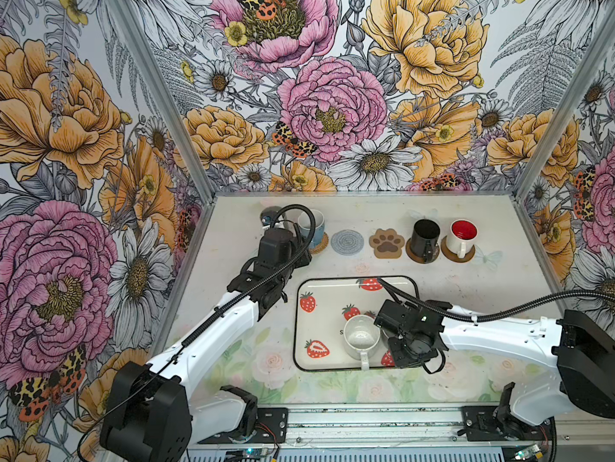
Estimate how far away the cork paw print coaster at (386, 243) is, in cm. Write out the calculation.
Physical size ≈ 12.0 cm
Edges: (369, 243), (404, 243)
Size in the image = 404 − 369 = 35 px
Focal length ≈ 330 px
Depth = focal length × physical size / size in the image = 330 × 12.0 / 35 = 113.1 cm
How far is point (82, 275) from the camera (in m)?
0.690
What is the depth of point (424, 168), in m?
1.199
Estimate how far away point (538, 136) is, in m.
1.102
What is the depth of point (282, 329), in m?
0.901
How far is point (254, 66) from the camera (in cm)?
92.6
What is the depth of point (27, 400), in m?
0.577
